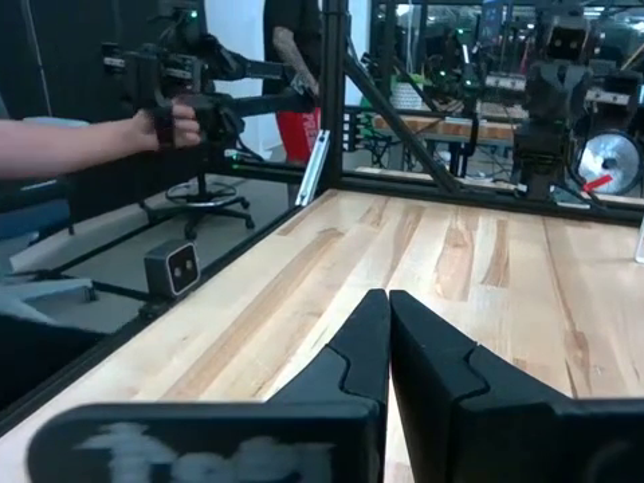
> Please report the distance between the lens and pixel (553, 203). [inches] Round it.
28 inches
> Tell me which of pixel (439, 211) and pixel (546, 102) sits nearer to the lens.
pixel (546, 102)
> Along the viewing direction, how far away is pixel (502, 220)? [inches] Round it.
27 inches
